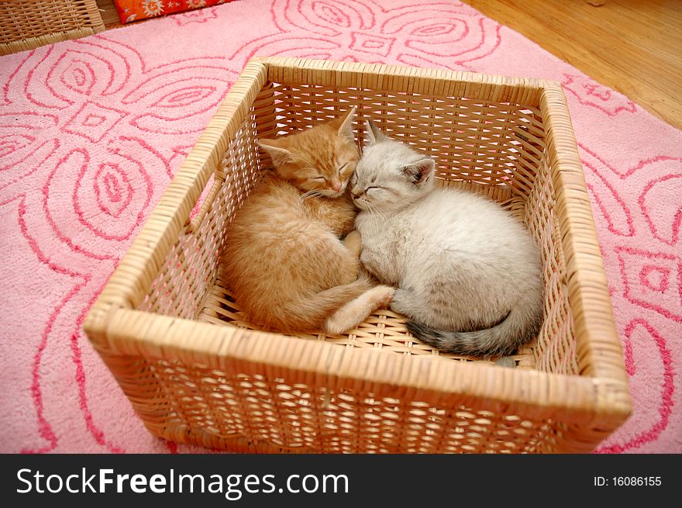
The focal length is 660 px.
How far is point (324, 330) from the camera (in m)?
0.53
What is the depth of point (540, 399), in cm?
36.4
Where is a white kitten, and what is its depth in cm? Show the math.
Pixel: (446, 254)
Opposite edges: (362, 157), (522, 343)
Span in the image = √((522 − 362)² + (343 − 157)²) = 245 px
Real span ≈ 19.8 cm
Distance from the camera = focal length × real span ÷ span in the image = 660 × 19.8 ÷ 245 = 53.3 cm
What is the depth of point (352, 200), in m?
0.60
